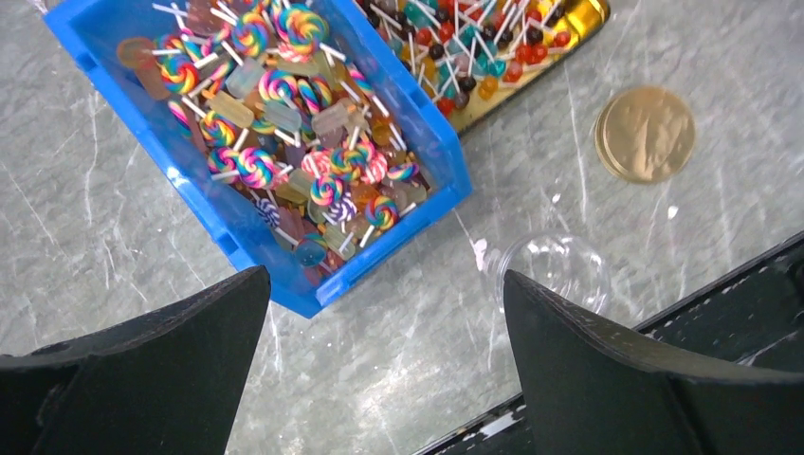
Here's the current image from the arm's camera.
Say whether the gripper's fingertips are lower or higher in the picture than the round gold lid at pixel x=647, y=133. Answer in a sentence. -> The gripper's fingertips are lower in the picture.
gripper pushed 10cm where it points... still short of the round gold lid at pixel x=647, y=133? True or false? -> True.
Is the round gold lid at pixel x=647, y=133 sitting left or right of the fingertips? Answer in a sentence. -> Aligning the TCP with the round gold lid at pixel x=647, y=133 requires a shift to the right.
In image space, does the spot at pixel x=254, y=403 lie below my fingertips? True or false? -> True.
